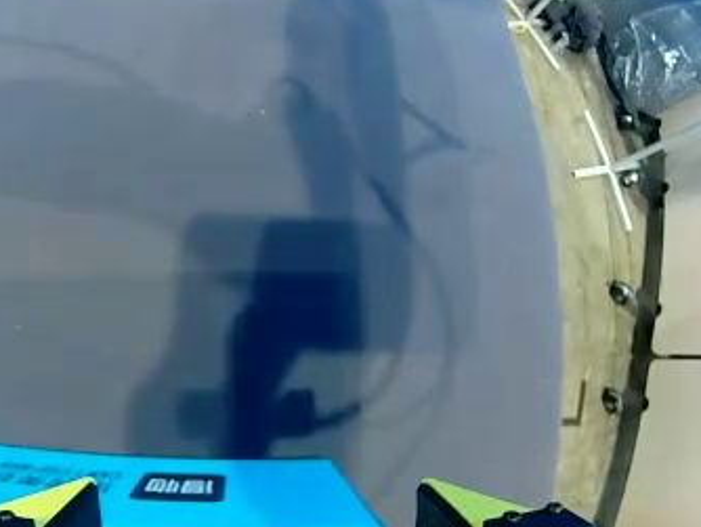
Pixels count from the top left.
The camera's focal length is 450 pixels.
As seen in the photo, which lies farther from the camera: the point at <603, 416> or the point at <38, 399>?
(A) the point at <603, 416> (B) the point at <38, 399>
(A)

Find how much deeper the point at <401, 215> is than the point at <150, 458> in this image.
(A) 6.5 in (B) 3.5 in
(B)

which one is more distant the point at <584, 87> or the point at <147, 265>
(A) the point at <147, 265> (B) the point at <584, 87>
(B)

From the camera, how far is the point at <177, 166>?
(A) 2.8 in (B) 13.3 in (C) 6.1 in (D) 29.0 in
(B)

